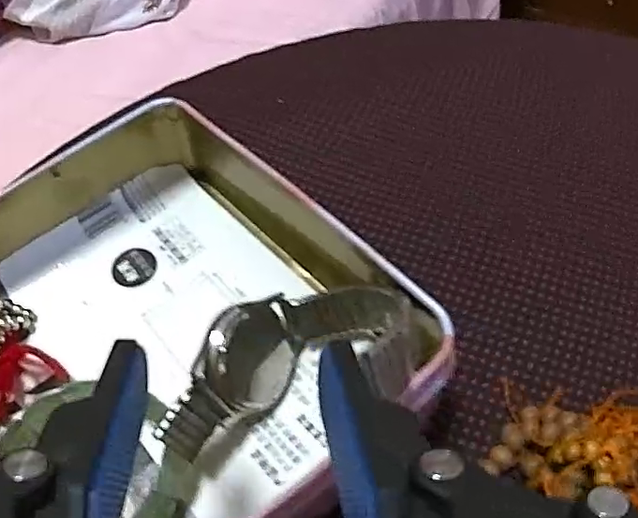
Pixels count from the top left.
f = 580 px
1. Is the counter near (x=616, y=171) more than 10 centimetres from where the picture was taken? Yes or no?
Yes
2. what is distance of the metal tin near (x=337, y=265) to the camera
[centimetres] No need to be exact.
I'd say 19 centimetres.
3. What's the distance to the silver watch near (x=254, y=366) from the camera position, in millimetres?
175 millimetres or so.
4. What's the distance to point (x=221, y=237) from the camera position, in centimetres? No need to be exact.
Maybe 22 centimetres.
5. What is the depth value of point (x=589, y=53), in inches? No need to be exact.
The camera is 11 inches from point (x=589, y=53).
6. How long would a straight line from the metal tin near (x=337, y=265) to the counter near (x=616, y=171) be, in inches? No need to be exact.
My estimate is 6 inches.
